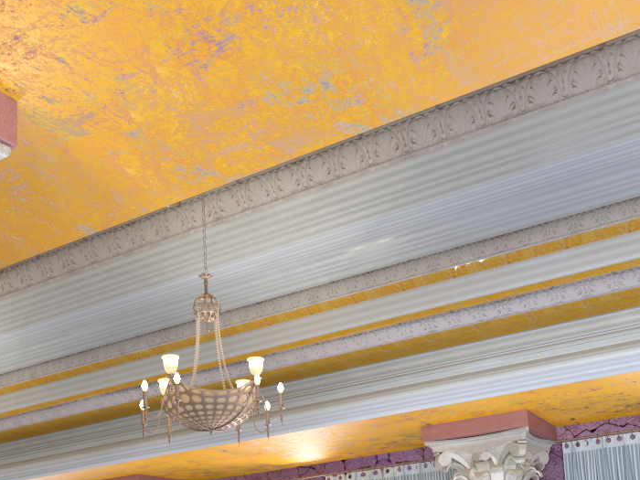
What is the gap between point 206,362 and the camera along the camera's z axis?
7379 millimetres

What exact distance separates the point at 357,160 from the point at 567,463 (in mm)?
3740

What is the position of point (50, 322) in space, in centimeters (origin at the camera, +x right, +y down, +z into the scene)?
(-261, 79, 780)

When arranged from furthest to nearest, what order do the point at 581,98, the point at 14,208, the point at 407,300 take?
1. the point at 407,300
2. the point at 581,98
3. the point at 14,208

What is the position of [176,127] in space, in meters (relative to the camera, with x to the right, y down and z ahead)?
(-0.47, -0.35, 2.82)

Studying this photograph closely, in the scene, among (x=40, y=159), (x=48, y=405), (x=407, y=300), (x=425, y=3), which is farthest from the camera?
(x=48, y=405)

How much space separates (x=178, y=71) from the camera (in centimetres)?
257

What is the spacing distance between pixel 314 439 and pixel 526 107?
3770 millimetres

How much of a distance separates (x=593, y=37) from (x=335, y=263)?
4.26 m

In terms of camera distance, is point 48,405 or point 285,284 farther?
point 48,405

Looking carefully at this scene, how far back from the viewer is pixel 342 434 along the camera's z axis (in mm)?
7576

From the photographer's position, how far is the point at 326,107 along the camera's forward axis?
2.76 metres

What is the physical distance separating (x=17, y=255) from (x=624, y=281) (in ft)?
13.9

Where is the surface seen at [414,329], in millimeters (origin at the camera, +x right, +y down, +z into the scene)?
(791, 725, 6629)

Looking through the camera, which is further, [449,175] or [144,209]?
[449,175]

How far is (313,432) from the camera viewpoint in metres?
7.42

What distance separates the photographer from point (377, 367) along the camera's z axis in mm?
7340

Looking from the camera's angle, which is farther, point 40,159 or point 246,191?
point 246,191

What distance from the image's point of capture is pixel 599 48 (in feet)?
17.5

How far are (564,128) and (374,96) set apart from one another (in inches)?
124

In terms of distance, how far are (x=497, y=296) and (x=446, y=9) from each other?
161 inches

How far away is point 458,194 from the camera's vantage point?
5.91 meters

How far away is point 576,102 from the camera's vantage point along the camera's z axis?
5.46m
